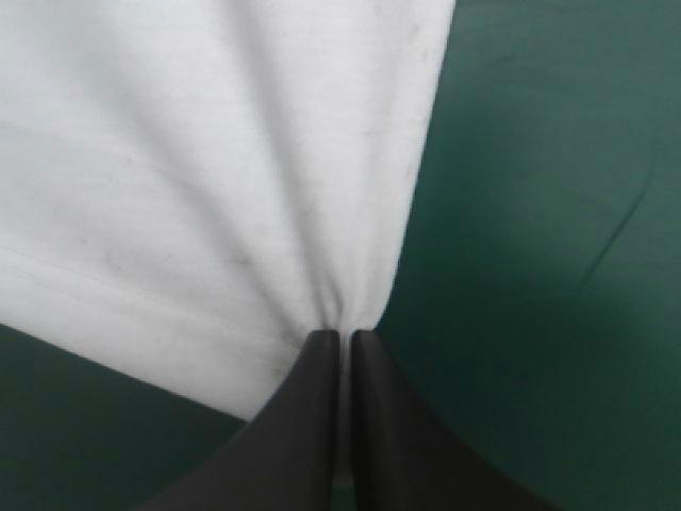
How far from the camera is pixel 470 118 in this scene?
0.12m

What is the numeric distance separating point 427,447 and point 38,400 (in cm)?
12.9

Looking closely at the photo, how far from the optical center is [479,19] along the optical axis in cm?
11.6

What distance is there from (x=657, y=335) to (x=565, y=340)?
0.065 ft

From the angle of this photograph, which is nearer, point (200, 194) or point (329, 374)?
point (329, 374)

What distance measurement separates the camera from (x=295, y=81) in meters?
0.13

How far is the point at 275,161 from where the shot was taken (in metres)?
0.13

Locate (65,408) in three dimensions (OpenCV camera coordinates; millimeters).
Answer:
(-79, 51, 153)

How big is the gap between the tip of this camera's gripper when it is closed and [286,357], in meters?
0.02

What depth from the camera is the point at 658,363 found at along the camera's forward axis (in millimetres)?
124

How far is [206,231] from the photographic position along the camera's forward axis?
0.448ft

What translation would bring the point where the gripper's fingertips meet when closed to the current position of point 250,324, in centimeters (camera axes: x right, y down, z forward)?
(-2.5, -0.7, 1.6)

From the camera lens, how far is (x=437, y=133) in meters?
0.12

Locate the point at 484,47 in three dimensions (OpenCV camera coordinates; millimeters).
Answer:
(32, -41, 117)

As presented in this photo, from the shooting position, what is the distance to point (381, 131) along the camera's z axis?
0.13 metres

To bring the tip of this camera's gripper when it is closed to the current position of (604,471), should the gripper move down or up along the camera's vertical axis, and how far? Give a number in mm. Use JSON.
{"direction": "down", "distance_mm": 27}

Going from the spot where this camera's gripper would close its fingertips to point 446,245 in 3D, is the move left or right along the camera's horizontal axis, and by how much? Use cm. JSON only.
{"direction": "right", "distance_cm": 2.5}

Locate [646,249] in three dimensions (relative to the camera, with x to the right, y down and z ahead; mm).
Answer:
(69, 4, 120)

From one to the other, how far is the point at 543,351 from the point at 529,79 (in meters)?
0.06

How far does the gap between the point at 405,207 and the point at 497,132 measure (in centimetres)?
2.7

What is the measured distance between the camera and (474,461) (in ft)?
0.23

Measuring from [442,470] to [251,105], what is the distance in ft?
0.31

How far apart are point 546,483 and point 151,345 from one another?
0.11 m
